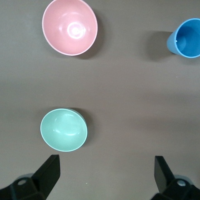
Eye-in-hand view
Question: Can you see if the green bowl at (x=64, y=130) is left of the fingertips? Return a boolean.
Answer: True

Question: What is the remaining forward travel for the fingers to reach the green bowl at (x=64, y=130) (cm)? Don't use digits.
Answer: Thirty-five centimetres

